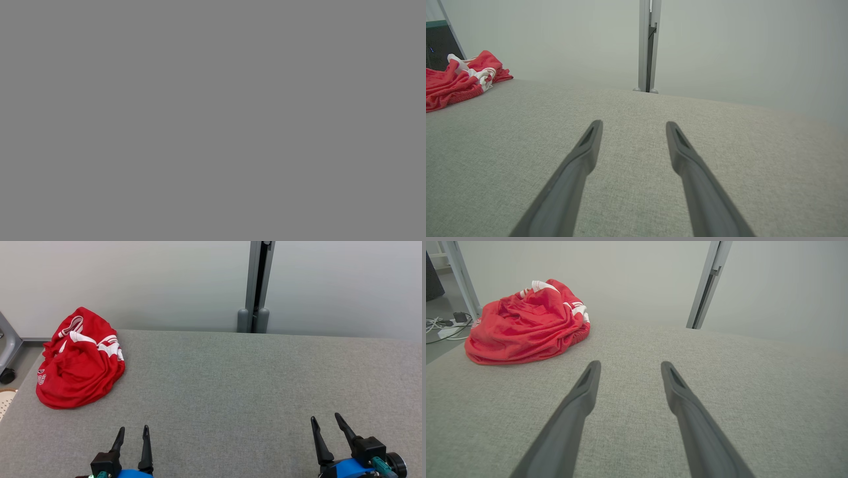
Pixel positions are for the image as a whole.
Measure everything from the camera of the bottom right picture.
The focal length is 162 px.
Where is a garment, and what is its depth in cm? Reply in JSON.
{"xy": [529, 322], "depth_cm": 25.7}
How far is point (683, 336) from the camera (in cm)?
38.4
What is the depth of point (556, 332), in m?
0.26
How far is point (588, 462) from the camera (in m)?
0.15
